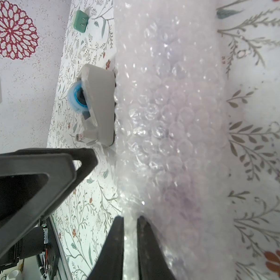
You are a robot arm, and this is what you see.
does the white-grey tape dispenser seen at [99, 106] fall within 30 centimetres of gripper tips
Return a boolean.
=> true
